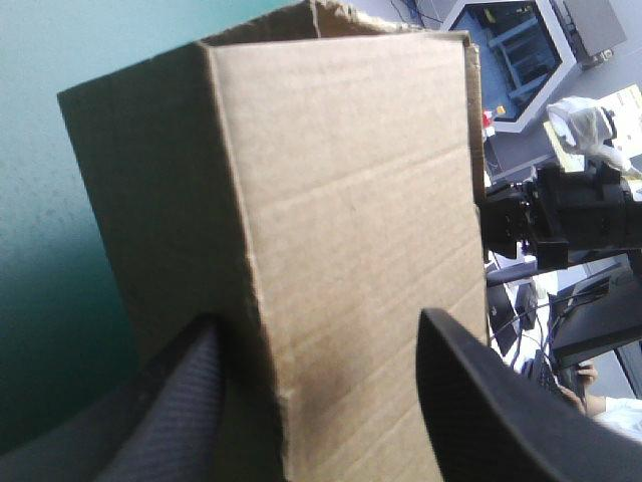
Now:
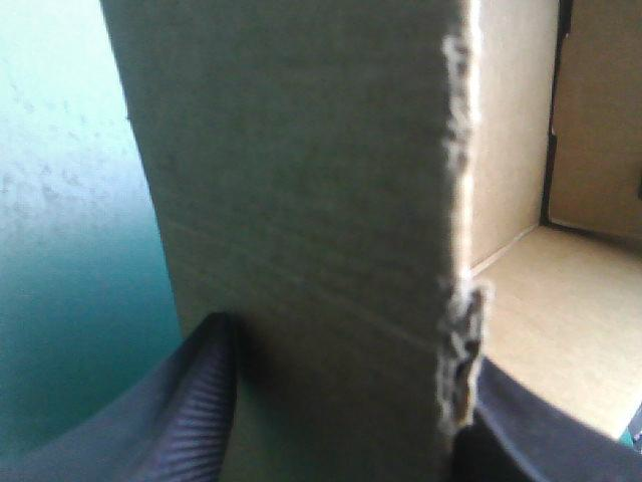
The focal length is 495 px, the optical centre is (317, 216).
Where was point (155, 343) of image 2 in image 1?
[74, 368]
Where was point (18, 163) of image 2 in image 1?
out of view
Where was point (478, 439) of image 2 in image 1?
on the gripper
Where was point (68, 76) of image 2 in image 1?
out of view
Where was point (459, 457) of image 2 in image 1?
on the gripper
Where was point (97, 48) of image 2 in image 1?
out of view
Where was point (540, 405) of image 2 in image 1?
on the gripper
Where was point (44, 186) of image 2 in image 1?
out of view
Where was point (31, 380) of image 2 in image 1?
out of view
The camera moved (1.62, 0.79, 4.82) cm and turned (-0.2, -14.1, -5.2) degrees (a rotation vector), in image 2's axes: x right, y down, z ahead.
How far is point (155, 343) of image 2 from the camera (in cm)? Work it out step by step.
Match in image 1: (74, 368)
Lens distortion: small
With the camera's turn undone = (74, 368) rotated by (0.2, 14.1, 5.2) degrees = (200, 338)
Disparity in x = 200 - 155 = 45 px
Pixels from centre = 200 - 317 = -117 px
Depth = (focal length * move right - pixels from centre * move ahead) / disparity = (495 * 1.62 - (-117) * 4.82) / 45 = (801.9 - (-563.94)) / 45 = 1365.84 / 45 = 30.4 cm
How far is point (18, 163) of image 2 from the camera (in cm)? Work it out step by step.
Match in image 1: out of view, so can't triangulate
Estimated depth ≈ 27.8 cm
